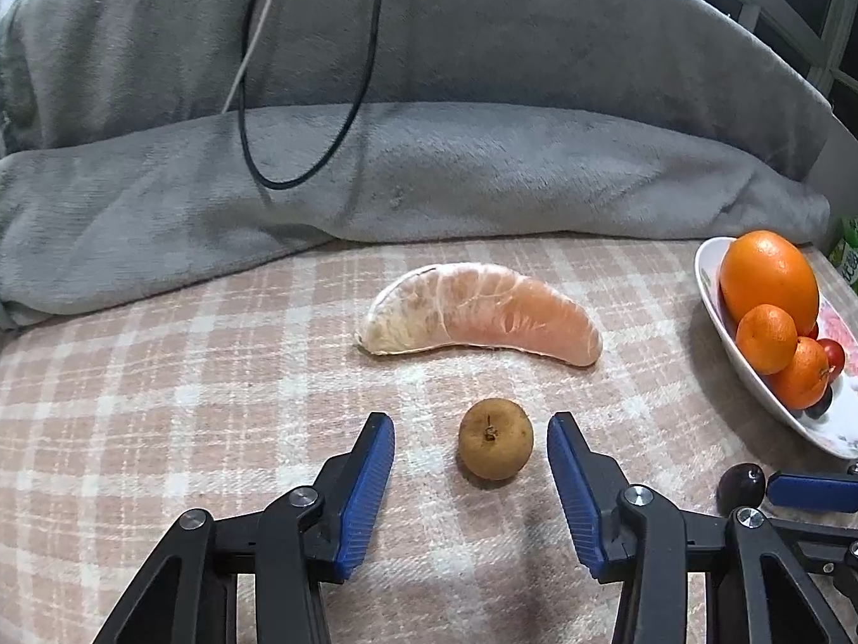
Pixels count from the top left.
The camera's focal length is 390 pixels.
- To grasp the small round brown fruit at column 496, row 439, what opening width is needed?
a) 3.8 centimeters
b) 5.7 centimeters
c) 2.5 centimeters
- c
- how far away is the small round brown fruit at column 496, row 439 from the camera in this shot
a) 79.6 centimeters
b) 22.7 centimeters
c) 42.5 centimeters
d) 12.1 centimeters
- d
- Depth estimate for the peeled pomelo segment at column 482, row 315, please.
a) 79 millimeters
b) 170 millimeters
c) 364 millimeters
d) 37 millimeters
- b
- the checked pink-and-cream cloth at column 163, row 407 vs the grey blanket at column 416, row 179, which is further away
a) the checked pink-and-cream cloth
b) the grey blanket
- b
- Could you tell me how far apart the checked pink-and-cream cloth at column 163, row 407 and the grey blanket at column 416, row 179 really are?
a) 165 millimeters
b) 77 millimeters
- a
